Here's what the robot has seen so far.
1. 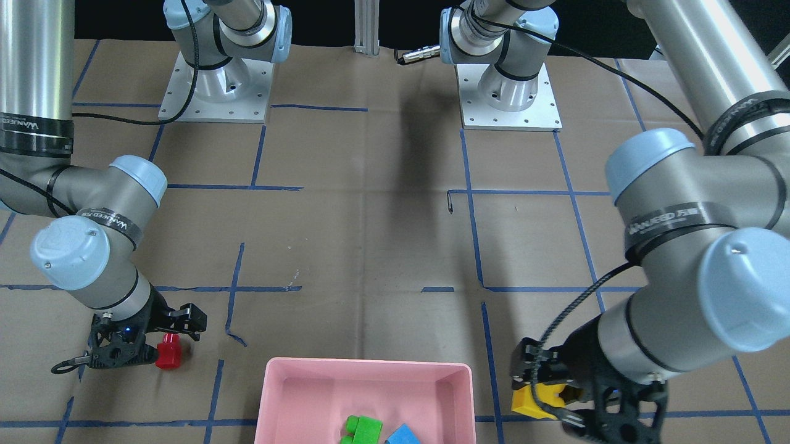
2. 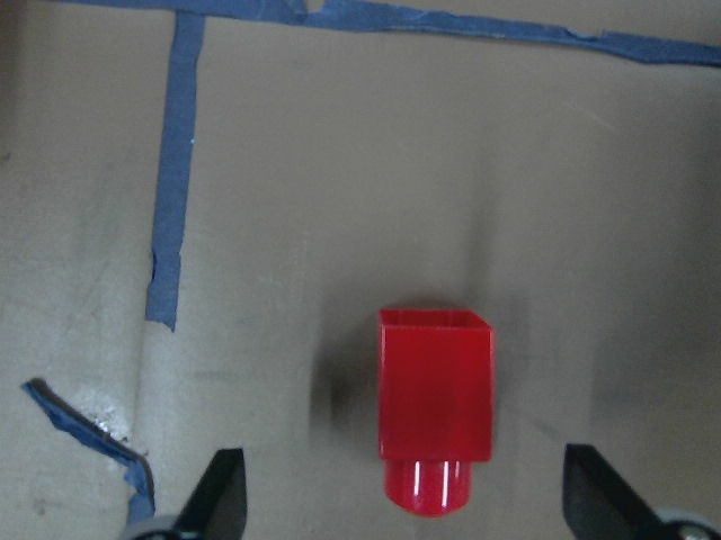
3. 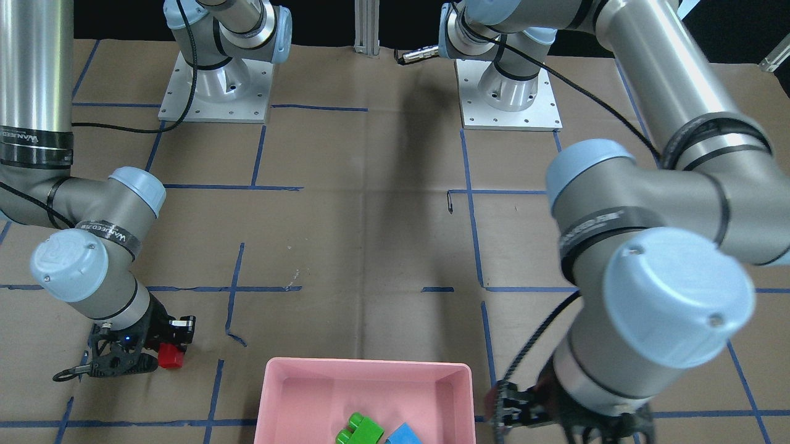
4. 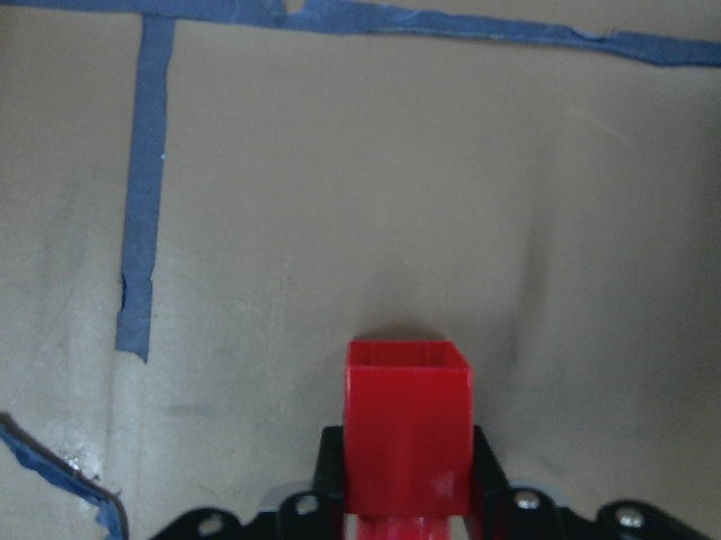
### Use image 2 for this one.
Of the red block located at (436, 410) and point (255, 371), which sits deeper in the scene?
point (255, 371)

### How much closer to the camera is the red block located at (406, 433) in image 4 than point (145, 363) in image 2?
4.9 cm

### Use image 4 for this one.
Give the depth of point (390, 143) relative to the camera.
15.5 cm

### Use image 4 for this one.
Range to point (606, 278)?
15.7 cm

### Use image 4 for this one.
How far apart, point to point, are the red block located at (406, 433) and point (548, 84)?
10.7 cm

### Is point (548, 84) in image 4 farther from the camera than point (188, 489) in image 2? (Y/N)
N

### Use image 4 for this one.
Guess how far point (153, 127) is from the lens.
15.5 cm

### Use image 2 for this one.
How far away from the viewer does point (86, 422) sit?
17.5 cm

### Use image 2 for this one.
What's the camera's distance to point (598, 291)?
17.2 cm

